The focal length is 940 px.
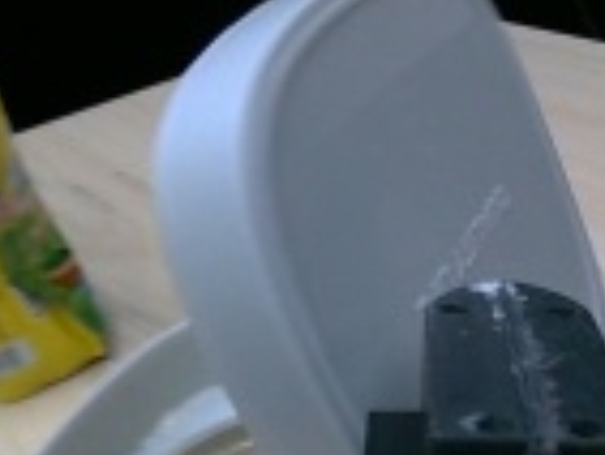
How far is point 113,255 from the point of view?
45.3 cm

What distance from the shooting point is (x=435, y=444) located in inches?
2.98

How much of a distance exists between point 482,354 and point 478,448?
0.017 metres

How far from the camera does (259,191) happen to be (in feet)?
0.334

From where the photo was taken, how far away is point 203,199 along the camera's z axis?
105mm

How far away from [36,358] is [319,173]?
0.872 ft

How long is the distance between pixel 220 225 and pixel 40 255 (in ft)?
0.884

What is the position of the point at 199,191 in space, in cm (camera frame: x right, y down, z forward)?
(-1.1, -0.4, 10.6)

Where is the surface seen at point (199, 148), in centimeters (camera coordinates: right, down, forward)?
(-1.1, -0.9, 10.7)

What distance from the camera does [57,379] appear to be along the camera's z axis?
368 millimetres

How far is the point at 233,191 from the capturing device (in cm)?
10.1

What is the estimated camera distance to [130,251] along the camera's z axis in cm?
45.6

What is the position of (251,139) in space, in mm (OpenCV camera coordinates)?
(-5, -9, 104)

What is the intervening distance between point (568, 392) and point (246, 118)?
0.047 metres

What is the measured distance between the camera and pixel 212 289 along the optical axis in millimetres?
107

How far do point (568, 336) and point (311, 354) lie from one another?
0.094ft

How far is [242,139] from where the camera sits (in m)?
0.103
